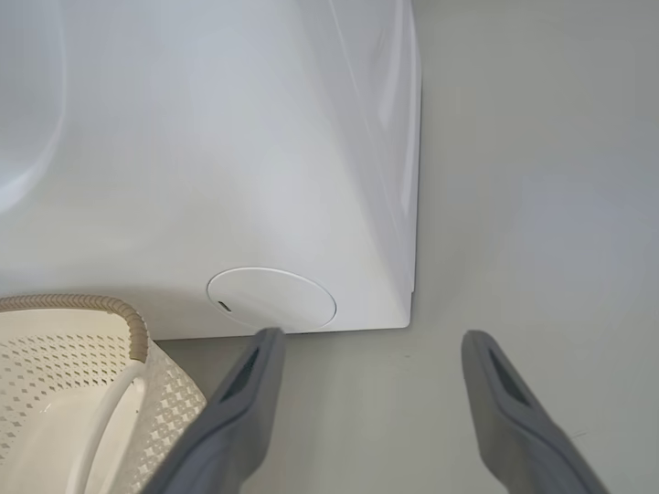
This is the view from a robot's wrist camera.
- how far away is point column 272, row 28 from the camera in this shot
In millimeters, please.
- Approximately 187 mm.
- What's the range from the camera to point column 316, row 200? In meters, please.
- About 0.264 m from the camera.
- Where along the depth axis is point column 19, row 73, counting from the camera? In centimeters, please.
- It's 24.2 cm away.
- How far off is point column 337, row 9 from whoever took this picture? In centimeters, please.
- Around 22.2 cm.
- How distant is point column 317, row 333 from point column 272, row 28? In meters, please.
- Looks like 0.301 m.
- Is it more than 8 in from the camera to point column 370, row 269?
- yes
